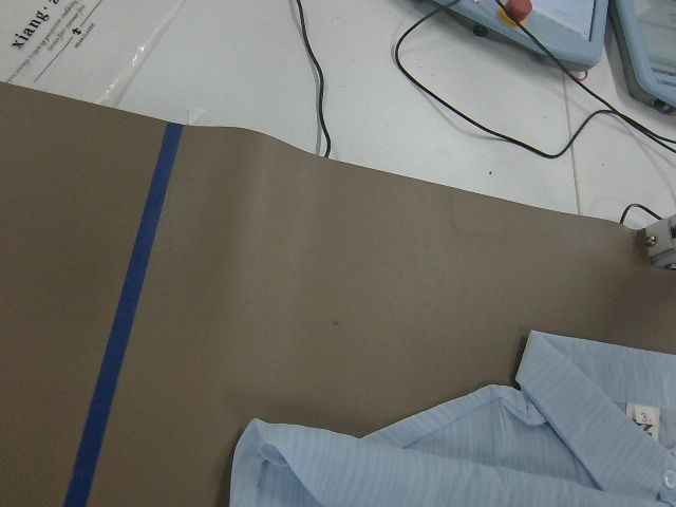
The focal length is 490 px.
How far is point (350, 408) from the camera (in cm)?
28.5
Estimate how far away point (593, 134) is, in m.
0.582
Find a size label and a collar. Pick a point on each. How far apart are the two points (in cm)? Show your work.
Size label: pixel (646, 416), depth ≈ 33.5 cm
Collar: pixel (576, 379), depth ≈ 32.5 cm
Offset in the image plane ≈ 6.1 cm
Depth offset = 33.5 − 32.5 = 1.0 cm
Distance = √(offset in the image plane² + depth offset²) = √(6.1² + 1.0²) = 6.2 cm
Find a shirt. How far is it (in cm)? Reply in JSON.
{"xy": [555, 443], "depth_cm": 31.2}
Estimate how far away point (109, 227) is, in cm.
28.3
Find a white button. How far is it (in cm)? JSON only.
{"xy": [670, 477], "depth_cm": 32.2}
